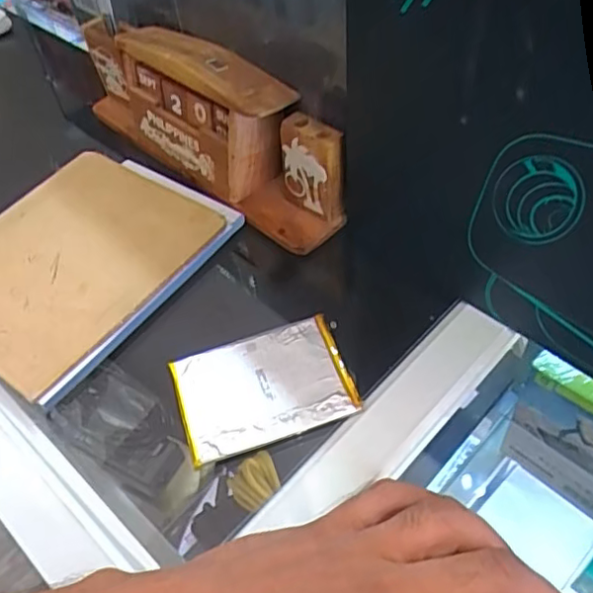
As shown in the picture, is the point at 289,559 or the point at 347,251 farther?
the point at 347,251

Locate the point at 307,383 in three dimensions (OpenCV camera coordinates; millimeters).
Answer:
(6, 46, 326)

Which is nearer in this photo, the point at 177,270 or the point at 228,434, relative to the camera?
the point at 228,434

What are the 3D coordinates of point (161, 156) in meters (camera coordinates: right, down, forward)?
(-0.096, -0.100, 0.445)

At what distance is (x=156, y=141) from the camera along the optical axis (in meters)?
0.437

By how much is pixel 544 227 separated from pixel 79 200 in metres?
0.292

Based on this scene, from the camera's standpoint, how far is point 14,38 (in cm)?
58.6

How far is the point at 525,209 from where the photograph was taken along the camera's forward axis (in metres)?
0.269

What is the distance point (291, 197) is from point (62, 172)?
0.550 ft

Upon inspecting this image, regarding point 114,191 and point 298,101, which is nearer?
point 298,101

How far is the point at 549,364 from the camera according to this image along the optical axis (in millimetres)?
442

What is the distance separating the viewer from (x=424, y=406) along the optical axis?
12.43 inches

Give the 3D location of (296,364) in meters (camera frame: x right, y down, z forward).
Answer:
(0.000, 0.036, 0.332)

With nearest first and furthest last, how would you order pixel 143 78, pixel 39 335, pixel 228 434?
pixel 228 434 < pixel 39 335 < pixel 143 78

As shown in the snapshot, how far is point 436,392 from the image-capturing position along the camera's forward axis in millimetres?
315

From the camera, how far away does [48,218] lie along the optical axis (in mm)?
404

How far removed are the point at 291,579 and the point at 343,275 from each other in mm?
235

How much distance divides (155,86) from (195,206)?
8.9 cm

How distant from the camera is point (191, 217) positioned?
1.296 ft

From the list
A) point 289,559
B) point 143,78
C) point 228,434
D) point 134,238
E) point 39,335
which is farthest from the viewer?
point 143,78

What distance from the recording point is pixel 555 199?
25.5cm

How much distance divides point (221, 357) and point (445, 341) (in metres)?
0.119

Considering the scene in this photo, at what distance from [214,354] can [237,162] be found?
126 millimetres
